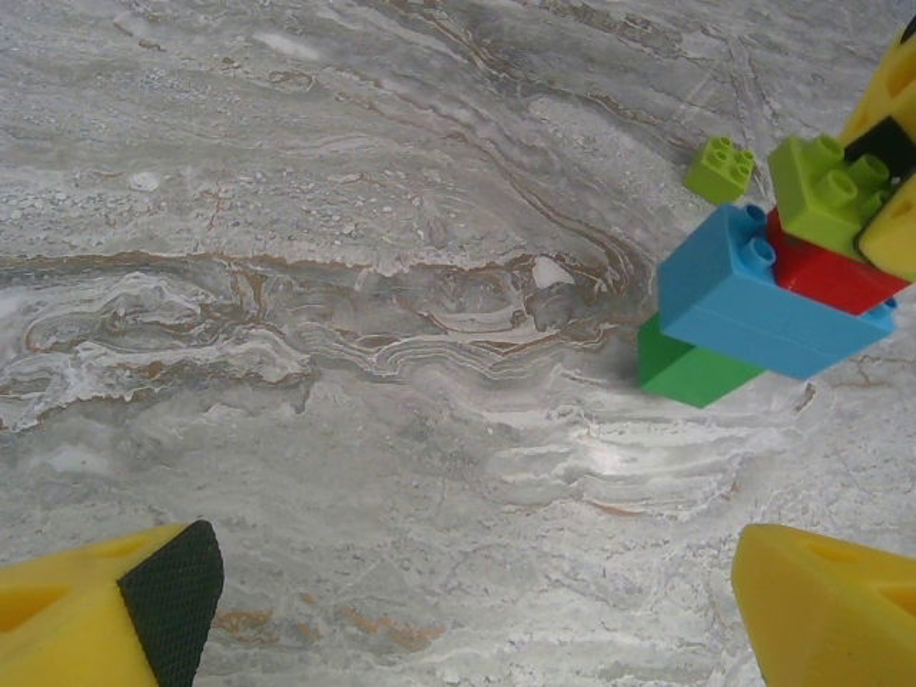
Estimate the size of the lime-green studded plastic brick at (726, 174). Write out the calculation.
Actual span ≈ 3.4 cm
Endpoints: (696, 156), (747, 187)
Span in pixels = √((747 - 696)² + (187 - 156)²) = 60 px
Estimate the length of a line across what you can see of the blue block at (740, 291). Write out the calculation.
Actual span ≈ 6.6 cm
Endpoints: (678, 248), (841, 360)
Span in pixels = √((841 - 678)² + (360 - 248)²) = 198 px
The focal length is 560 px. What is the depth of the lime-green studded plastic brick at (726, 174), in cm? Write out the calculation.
Distance = focal length · actual span / span in pixels = 560 · 3.4 / 60 = 31.7 cm
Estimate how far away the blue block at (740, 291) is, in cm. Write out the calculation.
Distance = focal length · actual span / span in pixels = 560 · 6.6 / 198 = 18.7 cm
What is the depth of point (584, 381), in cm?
24.8
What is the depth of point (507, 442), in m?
0.223
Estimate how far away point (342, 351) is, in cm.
21.9
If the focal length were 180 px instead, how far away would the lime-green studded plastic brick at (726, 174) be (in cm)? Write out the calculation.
Distance = focal length · actual span / span in pixels = 180 · 3.4 / 60 = 10.2 cm
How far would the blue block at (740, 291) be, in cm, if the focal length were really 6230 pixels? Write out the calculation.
Distance = focal length · actual span / span in pixels = 6230 · 6.6 / 198 = 207.7 cm
